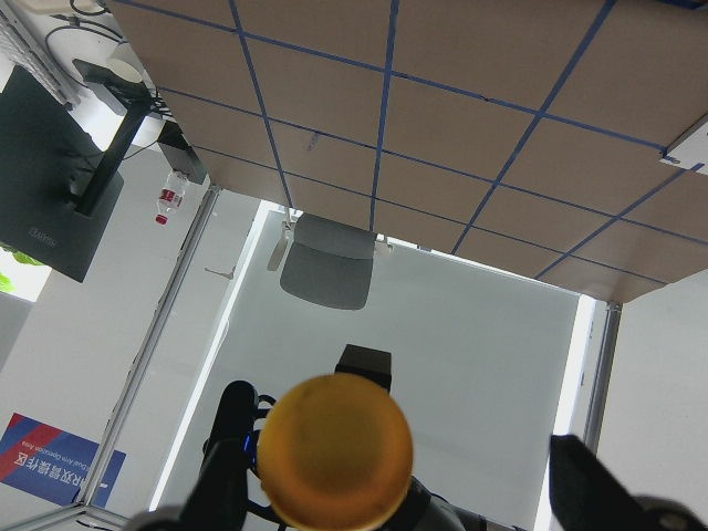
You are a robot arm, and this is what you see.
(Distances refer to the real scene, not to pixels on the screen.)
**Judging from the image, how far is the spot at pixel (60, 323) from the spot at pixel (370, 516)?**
2880 millimetres

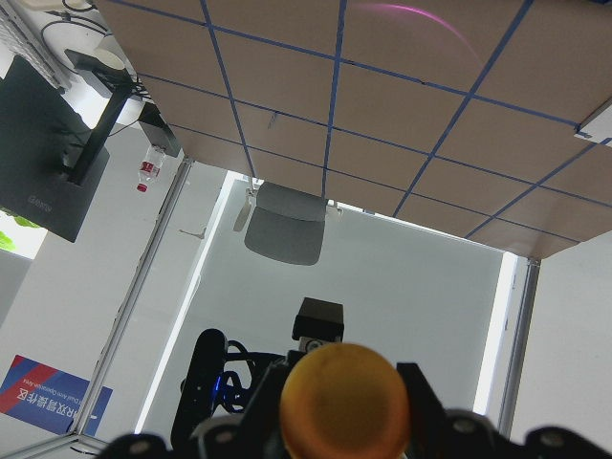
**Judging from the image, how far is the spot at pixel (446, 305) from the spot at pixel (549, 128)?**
1797 millimetres

